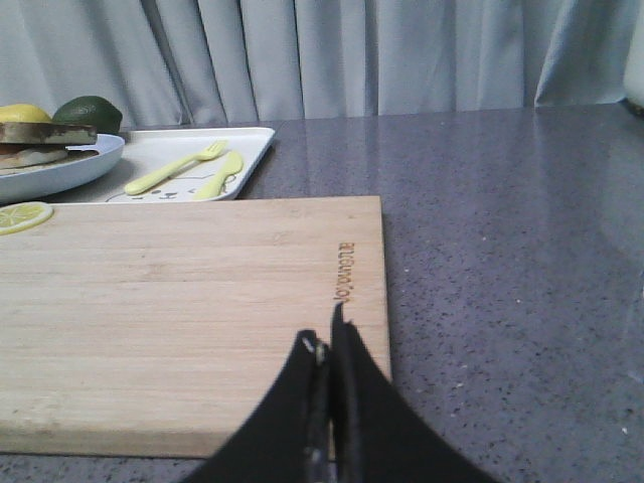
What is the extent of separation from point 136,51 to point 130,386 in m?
0.63

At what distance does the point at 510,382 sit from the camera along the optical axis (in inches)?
8.93

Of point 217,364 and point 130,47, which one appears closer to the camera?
point 217,364

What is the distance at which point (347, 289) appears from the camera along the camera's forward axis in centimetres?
27.6

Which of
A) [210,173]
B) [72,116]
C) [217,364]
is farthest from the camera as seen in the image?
[72,116]

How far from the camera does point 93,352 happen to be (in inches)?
9.46

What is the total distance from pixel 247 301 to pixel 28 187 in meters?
0.27

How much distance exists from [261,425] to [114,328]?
20.7 centimetres

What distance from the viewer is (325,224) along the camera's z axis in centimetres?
35.7

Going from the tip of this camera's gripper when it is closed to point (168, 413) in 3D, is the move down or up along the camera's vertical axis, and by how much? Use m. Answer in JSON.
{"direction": "down", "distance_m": 0.042}

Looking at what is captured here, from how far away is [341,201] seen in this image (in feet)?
1.29

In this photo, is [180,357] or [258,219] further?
[258,219]

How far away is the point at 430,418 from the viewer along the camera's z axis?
21.1 centimetres

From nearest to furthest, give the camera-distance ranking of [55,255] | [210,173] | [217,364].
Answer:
1. [217,364]
2. [55,255]
3. [210,173]

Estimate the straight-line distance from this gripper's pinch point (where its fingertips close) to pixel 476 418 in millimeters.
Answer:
122

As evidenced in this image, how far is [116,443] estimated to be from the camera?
0.20 metres

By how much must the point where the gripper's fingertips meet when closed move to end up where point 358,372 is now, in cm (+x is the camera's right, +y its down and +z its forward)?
(0.4, -0.6, -2.7)

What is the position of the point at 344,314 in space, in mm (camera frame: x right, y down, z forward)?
(13, 43, 254)

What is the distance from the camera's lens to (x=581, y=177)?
46.1 cm

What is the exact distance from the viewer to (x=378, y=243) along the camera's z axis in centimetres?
32.6

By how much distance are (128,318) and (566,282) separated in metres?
0.25

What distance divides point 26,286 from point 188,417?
0.17 metres

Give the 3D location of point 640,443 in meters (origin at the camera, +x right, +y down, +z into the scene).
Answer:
(0.125, 0.083, 0.193)

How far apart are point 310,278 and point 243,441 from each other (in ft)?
0.72

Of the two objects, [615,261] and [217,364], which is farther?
[615,261]

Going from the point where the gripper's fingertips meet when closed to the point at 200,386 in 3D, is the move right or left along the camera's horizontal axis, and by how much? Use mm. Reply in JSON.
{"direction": "left", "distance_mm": 54}

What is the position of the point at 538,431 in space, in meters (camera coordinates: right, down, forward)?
(0.089, 0.081, 0.202)
